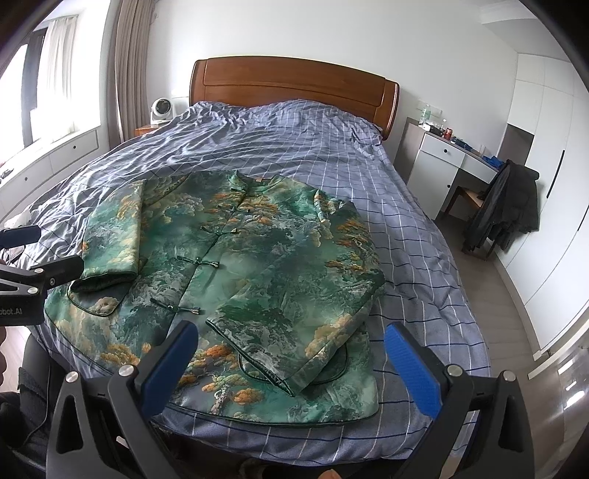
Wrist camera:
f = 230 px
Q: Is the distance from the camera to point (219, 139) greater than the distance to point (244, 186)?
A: Yes
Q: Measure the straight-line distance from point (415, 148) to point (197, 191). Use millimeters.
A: 1671 millimetres
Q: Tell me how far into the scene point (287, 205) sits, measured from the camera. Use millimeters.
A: 533 millimetres
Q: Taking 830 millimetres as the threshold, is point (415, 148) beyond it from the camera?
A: Yes
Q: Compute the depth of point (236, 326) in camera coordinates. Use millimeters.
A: 251 millimetres
